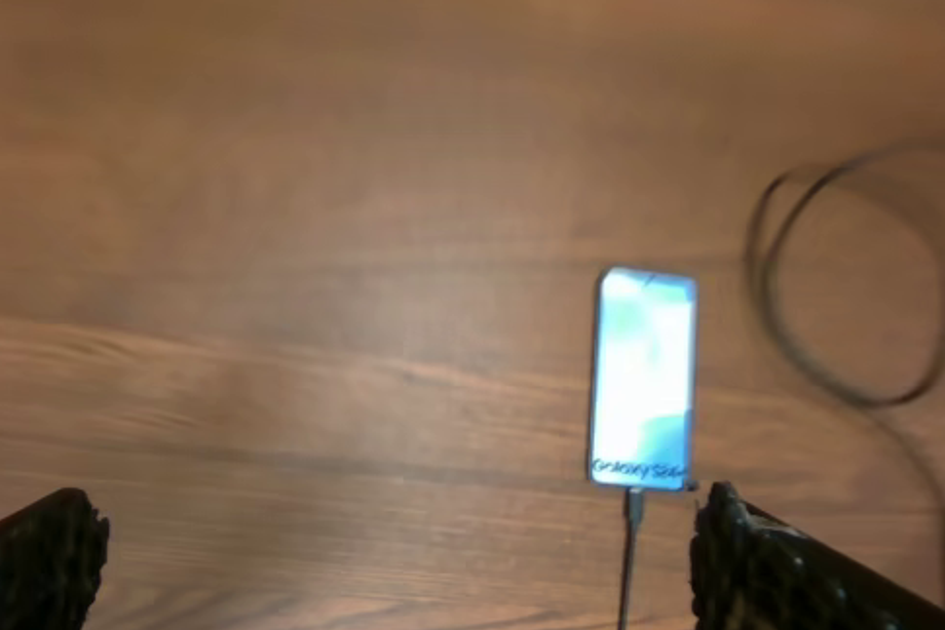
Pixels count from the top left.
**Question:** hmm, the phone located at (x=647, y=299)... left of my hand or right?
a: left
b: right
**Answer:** b: right

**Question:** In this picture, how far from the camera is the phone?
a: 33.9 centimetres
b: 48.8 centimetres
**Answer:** b: 48.8 centimetres

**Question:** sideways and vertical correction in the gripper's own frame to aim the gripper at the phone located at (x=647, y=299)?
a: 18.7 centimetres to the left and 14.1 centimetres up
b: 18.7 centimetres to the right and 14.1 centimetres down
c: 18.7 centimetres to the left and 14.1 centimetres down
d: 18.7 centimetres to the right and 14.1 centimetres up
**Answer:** b: 18.7 centimetres to the right and 14.1 centimetres down

